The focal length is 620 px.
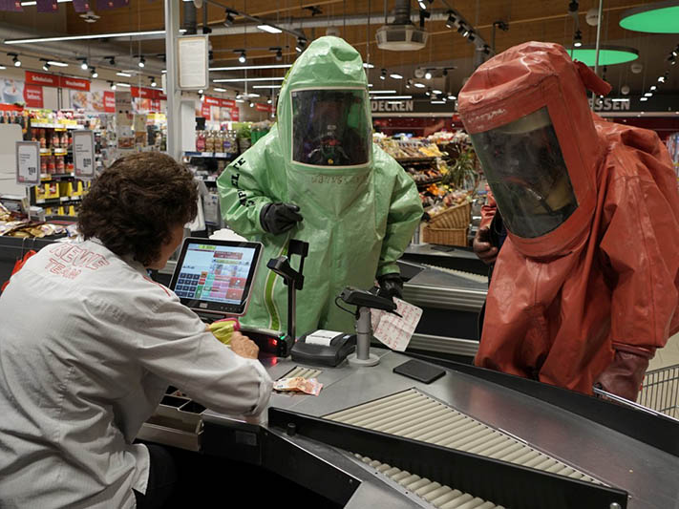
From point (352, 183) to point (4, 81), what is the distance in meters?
18.5

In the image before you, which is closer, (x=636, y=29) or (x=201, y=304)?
(x=201, y=304)

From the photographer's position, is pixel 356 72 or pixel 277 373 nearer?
pixel 277 373

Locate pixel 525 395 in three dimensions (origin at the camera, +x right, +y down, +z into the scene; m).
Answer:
(0.58, 0.44, 1.94)

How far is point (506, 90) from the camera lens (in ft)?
5.86

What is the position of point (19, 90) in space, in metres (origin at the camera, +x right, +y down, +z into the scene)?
(-9.42, -4.83, 18.33)

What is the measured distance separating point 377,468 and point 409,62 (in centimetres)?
2227

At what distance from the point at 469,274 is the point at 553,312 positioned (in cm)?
221

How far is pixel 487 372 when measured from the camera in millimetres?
2048

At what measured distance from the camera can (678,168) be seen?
1637cm

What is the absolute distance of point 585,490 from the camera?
1.28m

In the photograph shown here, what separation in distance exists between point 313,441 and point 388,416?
23cm

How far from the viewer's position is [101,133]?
996 centimetres

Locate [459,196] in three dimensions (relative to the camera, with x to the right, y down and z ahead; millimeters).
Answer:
(1480, -716, 7629)

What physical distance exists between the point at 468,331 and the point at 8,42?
48.8 feet

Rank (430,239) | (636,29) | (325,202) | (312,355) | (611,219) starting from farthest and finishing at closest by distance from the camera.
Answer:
(430,239)
(636,29)
(325,202)
(312,355)
(611,219)

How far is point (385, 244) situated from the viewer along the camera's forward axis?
3.07m

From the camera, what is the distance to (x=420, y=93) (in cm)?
2982

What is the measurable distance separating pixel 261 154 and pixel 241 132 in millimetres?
4306

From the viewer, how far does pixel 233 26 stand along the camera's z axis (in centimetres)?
1462

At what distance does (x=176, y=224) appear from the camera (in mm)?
1678

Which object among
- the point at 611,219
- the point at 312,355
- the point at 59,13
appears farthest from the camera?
the point at 59,13
